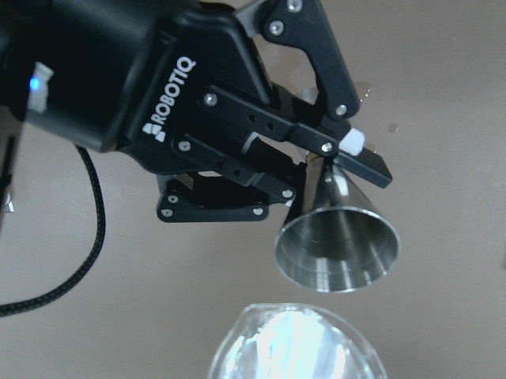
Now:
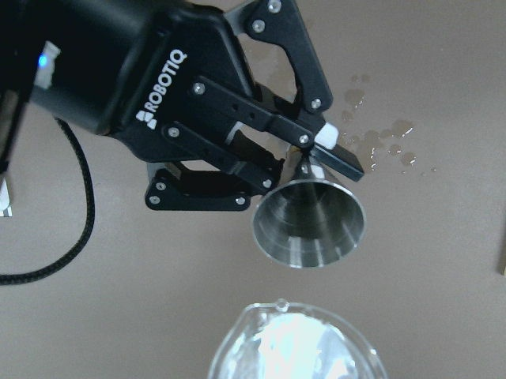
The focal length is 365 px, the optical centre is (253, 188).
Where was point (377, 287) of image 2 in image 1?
[382, 283]
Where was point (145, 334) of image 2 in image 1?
[150, 327]
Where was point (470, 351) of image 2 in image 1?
[477, 348]
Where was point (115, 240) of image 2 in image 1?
[117, 235]
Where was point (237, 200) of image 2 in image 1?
moved
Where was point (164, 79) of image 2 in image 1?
moved
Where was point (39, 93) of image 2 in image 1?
moved
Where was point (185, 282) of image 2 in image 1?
[188, 277]
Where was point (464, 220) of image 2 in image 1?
[473, 217]
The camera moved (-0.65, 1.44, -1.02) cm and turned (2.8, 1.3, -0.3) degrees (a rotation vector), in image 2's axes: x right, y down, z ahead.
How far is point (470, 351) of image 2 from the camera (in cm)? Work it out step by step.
Same point in image 1: (477, 348)
Lens distortion: small
With the camera's turn undone = (477, 348) rotated by (-2.8, -1.3, 0.3) degrees = (470, 369)
Parallax in y = 369 − 351 = 18 px
Pixels from centre = 369 − 188 = 181 px
Depth = (focal length × move down − pixels from centre × move ahead) / parallax = (365 × 1.44 − 181 × (-1.02)) / 18 = (525.6 − (-184.62)) / 18 = 710.22 / 18 = 39.5 cm
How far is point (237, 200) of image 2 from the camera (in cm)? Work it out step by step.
Same point in image 1: it moved, so can't triangulate
Depth by eye ≈ 19.6 cm
